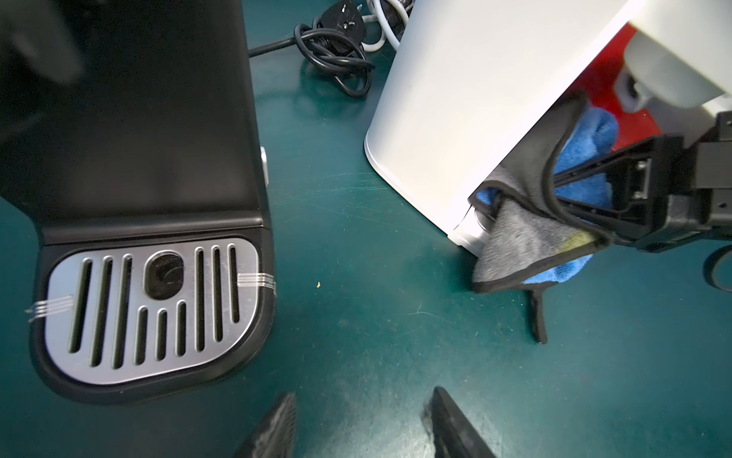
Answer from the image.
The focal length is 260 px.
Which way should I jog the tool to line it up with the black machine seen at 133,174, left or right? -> Left, that's it.
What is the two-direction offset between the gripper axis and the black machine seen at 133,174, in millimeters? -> It's 113 mm left and 56 mm up in the gripper's frame.
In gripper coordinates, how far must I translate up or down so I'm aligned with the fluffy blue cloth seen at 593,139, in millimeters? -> You'd move 59 mm up.
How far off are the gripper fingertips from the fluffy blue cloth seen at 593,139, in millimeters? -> 257 mm away.
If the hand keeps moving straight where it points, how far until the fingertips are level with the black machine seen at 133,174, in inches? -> Close to 2.5 in.
